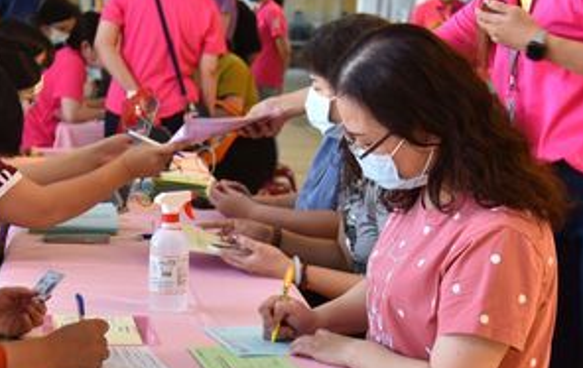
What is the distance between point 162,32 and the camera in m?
5.07

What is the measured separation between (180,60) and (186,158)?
1305mm

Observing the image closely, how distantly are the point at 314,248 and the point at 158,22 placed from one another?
240 cm

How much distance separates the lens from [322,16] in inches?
1038

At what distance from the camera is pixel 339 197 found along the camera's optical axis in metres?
3.10

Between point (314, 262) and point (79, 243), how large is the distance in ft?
1.88

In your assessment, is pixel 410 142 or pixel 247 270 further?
pixel 247 270

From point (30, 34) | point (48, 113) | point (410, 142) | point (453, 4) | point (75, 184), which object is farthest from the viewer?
point (453, 4)

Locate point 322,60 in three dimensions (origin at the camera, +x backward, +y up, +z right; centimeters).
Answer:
(-288, 29, 7)

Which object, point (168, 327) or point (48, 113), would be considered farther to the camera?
point (48, 113)

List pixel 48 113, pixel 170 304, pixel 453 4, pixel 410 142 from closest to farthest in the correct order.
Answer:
pixel 410 142
pixel 170 304
pixel 48 113
pixel 453 4

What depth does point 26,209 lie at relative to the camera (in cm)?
260

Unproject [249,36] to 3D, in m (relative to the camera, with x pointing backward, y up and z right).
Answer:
(-7.33, 0.90, -0.26)

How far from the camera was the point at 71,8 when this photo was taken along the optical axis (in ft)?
22.4

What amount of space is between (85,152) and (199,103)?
2.11 metres

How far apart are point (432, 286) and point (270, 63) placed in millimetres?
8175

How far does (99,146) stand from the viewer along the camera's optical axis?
10.3 ft

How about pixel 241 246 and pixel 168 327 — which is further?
pixel 241 246

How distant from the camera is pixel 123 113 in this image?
15.8ft

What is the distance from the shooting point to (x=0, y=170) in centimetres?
211

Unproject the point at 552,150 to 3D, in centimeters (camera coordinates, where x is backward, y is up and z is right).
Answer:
(-240, 7, 51)

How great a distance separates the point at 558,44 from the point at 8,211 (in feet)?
3.90

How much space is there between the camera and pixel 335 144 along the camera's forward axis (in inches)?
121
